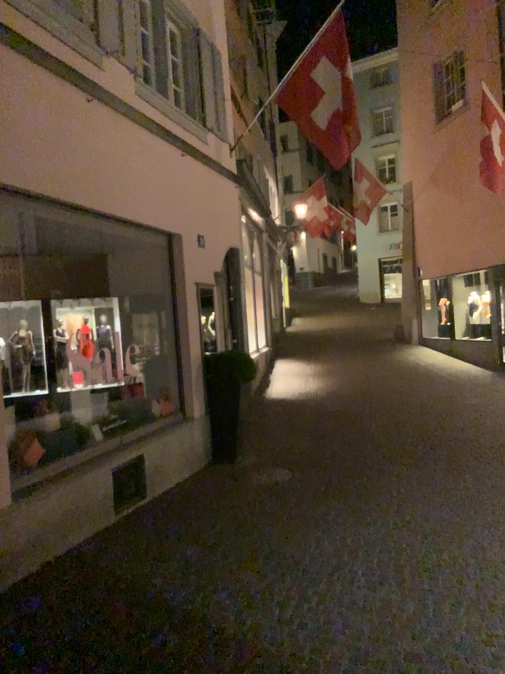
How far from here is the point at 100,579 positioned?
146 inches

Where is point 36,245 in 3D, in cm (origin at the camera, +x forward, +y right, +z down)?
(468, -178, -70)

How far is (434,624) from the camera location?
329cm

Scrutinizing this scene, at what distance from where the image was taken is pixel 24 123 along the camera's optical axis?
3992 millimetres

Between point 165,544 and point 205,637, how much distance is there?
128 centimetres

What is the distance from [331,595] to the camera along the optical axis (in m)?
3.58

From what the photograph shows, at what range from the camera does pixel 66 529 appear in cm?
423

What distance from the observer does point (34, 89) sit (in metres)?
4.11

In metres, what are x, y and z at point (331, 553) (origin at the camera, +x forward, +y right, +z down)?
(4.20, 0.60, 1.66)

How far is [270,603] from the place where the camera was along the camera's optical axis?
3453mm

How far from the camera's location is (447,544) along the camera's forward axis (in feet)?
14.5

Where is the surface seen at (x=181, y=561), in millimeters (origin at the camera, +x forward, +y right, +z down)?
(4016, -497, 1644)

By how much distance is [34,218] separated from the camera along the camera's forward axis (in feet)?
14.4

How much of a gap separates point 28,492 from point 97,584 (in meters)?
0.80
